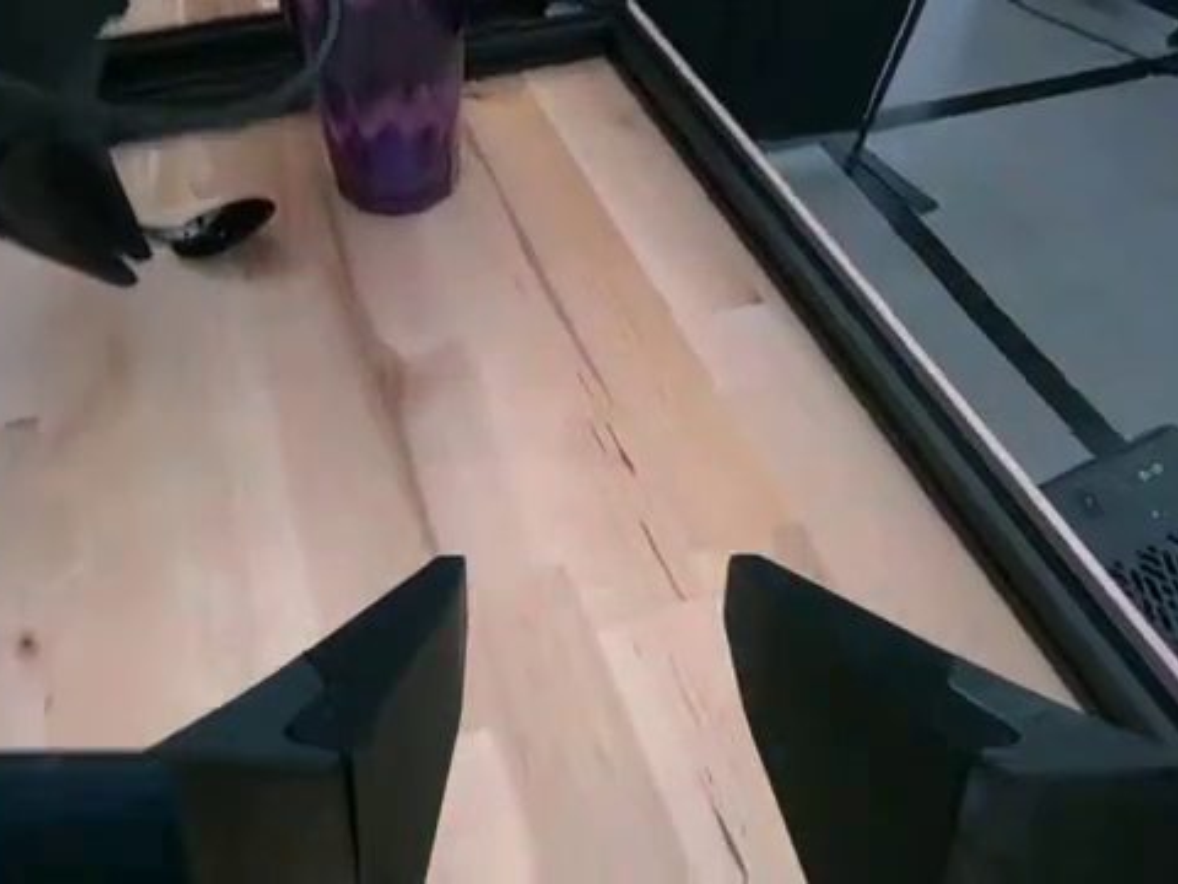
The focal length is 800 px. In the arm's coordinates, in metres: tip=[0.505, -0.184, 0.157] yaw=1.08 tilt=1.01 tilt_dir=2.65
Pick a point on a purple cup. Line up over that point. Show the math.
Purple cup: at (393, 72)
Where the gripper would land: (553, 832)
Gap right in the picture ~ -0.065 m
Gap up in the picture ~ 0.275 m
Picture right, in the arm's axes = (cos(yaw), sin(yaw)) = (cos(1.08), sin(1.08)) = (0.471, 0.882)
Picture up, in the arm's axes = (-sin(yaw), cos(yaw)) = (-0.882, 0.471)
Move = gap right * picture right + gap up * picture up = -0.065 * (0.471, 0.882) + 0.275 * (-0.882, 0.471) = (-0.273, 0.072) m
Target = tip + move = (0.505, -0.184) + (-0.273, 0.072) = (0.232, -0.112) m
Length of the move = sqrt((-0.273)**2 + 0.072**2) = 0.282 m
Lined up already (within 0.02 m)? 0.282 >= 0.02, so no
